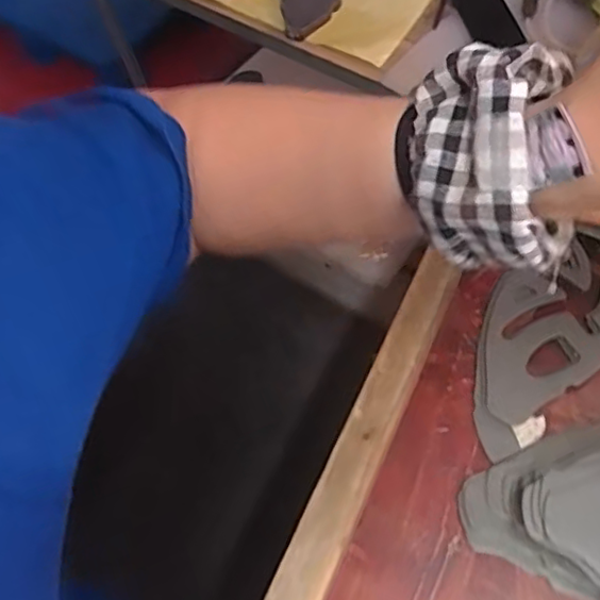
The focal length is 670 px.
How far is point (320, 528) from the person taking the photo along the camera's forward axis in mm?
461

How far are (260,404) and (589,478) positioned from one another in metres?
0.999

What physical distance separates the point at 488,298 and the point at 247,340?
2.944 feet

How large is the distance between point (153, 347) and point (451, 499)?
952 millimetres

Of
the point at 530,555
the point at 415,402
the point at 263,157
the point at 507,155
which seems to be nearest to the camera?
the point at 507,155

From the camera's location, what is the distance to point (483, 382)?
0.501 metres

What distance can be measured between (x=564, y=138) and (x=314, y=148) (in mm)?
109

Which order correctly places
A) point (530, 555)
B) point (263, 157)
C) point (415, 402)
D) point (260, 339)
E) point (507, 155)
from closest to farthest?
point (507, 155), point (263, 157), point (530, 555), point (415, 402), point (260, 339)

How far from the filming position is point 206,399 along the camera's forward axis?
1.366m

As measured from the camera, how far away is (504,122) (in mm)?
208

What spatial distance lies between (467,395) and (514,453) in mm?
53

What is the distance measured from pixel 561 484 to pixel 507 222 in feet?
0.864

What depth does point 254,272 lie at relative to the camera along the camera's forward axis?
1.386 m

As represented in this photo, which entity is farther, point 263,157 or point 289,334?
point 289,334

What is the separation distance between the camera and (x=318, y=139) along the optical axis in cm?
27.2

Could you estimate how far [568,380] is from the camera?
491mm

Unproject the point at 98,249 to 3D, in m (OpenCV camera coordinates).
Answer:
(-0.072, -0.020, 0.255)

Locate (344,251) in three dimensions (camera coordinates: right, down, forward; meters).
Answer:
(0.085, -0.093, 1.226)

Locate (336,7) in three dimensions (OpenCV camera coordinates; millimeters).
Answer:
(58, -463, 1008)

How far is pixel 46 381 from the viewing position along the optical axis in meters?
0.240

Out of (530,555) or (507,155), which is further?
(530,555)

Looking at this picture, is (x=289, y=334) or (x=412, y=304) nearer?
(x=412, y=304)

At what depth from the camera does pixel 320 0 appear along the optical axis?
1.037 meters
